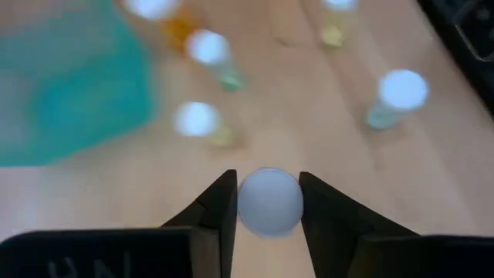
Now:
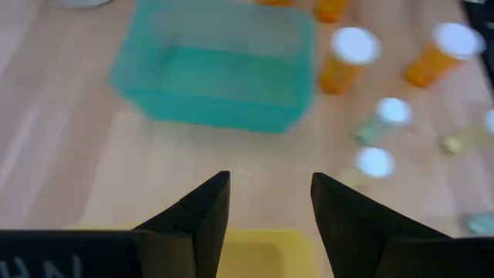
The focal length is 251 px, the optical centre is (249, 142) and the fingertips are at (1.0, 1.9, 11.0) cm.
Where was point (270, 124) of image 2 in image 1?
[131, 118]
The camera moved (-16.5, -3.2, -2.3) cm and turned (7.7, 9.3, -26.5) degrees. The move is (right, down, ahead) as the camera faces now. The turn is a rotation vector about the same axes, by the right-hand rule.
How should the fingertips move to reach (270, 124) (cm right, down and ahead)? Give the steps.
In image 1: (131, 118)
Lens distortion: small
Corrected for the turn = (131, 118) rotated by (-7.7, -9.3, 26.5) degrees = (99, 87)
Parallax in x = 99 - 270 = -171 px
Pixels from centre = 99 - 249 = -150 px
Depth = (focal length * move right - pixels from centre * move ahead) / parallax = (251 * (-16.5) - (-150) * (-2.3)) / (-171) = (-4141.5 - 345) / (-171) = -4486.5 / (-171) = 26.2 cm
Right of the camera = (x - centre x) * depth / focal length = (270 - 249) * 26.2 / 251 = 2.2 cm
Down from the camera = (y - centre y) * depth / focal length = (124 - 142) * 26.2 / 251 = -1.9 cm
From the fingertips = (right, down, depth) - fingertips = (2.2, -1.9, 26.2) - (1.0, 1.9, 11.0) = (1.2, -3.8, 15.2) cm
Is that point where the fingertips would close? no
